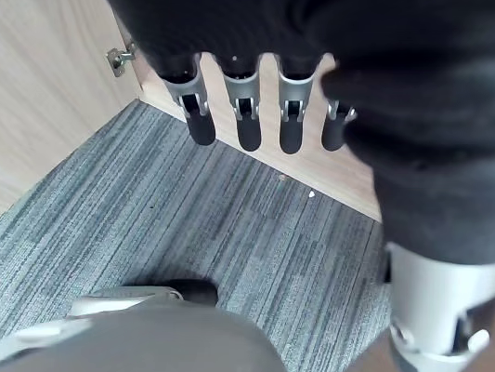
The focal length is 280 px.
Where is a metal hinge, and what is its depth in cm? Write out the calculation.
Location: (118, 58)
Edges: (109, 65), (134, 54)
Size in the image = sqrt((134 - 109)**2 + (65 - 54)**2) = 27 px
True size ~ 4.6 cm
Depth = focal length * true size / size in the image = 280 * 4.6 / 27 = 47.7 cm
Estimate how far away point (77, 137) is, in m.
0.52
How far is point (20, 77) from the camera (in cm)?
35.8
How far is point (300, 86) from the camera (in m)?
0.14
